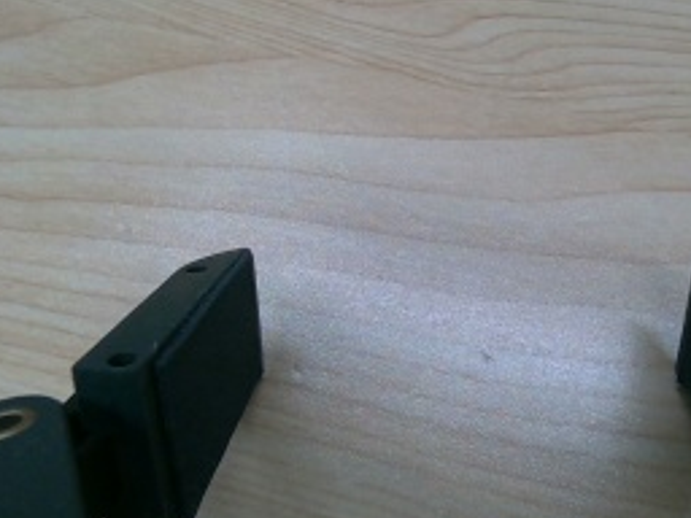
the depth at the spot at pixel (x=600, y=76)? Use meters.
0.129 m.
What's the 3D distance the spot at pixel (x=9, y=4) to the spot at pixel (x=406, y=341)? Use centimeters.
13.5 cm.
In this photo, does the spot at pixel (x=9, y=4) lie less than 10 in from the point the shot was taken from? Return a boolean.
True
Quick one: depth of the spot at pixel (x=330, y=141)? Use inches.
5.0 in.
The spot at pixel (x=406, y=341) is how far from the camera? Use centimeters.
10.4 cm.
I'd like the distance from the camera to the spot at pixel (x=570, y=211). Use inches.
4.4 in.
